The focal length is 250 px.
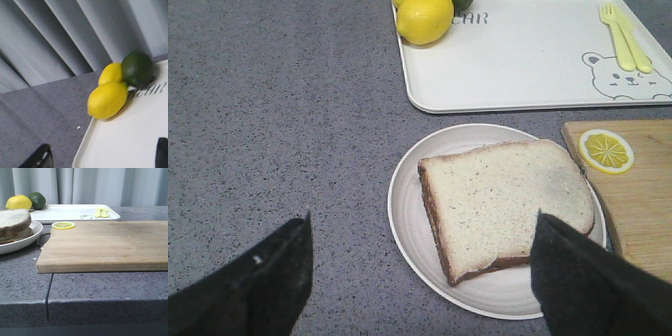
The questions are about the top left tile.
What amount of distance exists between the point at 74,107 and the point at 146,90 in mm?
189

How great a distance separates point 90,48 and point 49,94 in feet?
0.579

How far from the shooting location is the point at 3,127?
2.413 feet

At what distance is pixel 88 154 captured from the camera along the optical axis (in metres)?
0.455

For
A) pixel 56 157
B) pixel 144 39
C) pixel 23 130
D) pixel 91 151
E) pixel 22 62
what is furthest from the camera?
pixel 22 62

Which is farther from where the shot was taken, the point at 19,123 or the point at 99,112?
the point at 19,123

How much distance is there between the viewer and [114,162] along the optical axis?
1.330 feet

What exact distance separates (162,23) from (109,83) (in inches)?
6.64

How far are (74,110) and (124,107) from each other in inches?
5.74

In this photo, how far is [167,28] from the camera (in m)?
0.518

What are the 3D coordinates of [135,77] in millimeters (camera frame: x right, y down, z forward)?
(99, -13, 478)

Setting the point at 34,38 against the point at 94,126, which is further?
the point at 34,38

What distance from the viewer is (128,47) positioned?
0.623 meters

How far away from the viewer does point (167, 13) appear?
503 millimetres

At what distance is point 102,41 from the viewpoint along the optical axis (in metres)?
0.613

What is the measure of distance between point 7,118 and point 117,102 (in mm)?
412

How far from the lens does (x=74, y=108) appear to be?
1.974ft

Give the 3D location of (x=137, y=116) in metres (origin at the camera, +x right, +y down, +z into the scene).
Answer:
(0.098, 0.059, 0.456)

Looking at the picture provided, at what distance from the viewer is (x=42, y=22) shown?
2.142 ft

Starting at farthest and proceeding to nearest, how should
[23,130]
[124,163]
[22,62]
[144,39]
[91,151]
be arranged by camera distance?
[22,62] → [23,130] → [144,39] → [91,151] → [124,163]

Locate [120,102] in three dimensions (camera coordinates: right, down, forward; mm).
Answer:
(70, 36, 477)

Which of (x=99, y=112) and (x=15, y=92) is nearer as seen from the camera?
(x=99, y=112)

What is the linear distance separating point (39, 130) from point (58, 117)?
0.183ft
